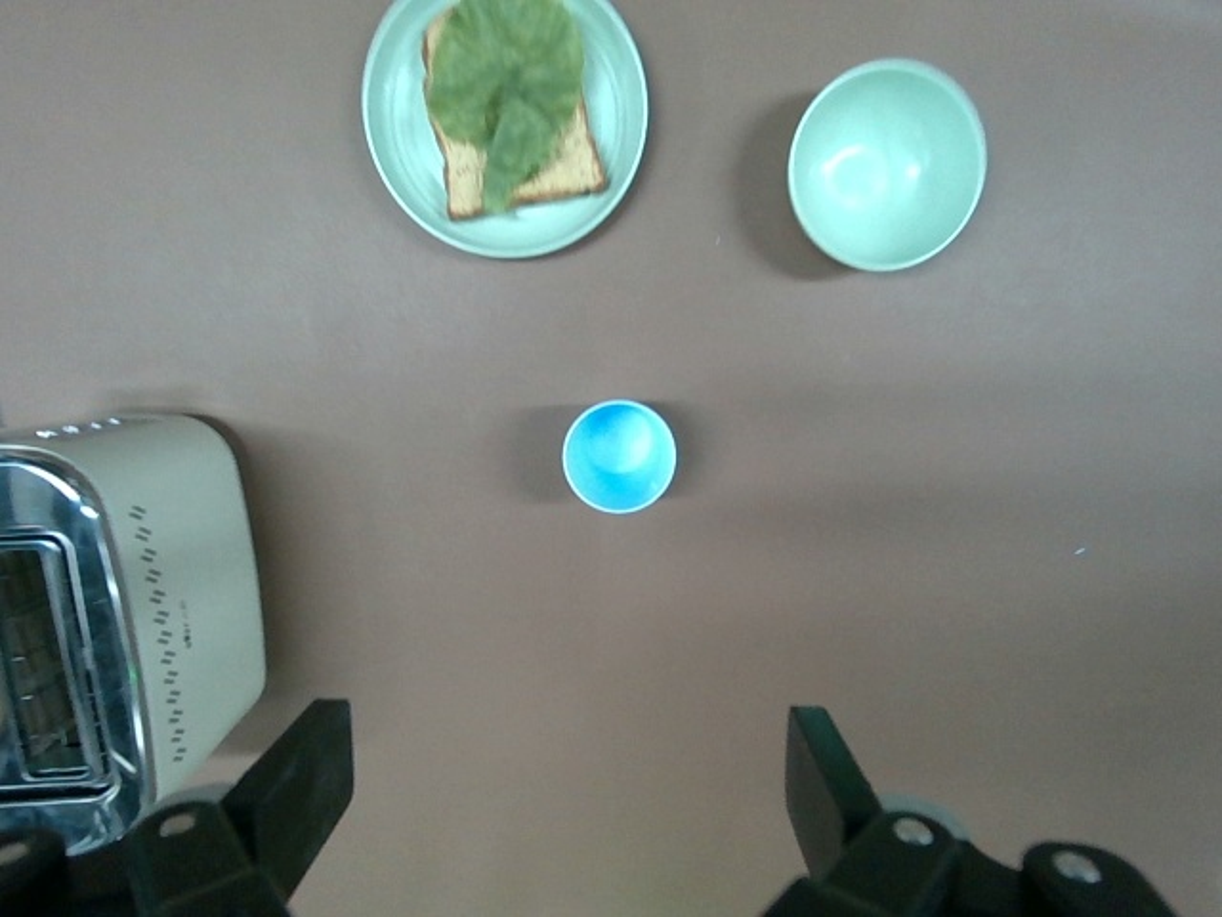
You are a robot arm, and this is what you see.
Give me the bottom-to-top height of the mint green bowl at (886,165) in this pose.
1.7 inches
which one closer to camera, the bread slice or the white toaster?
the white toaster
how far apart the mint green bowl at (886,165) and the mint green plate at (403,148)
13.8 inches
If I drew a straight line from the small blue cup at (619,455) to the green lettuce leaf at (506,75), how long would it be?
11.0 inches
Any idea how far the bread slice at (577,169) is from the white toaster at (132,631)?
16.0 inches
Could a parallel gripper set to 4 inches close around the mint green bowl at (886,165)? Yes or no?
no
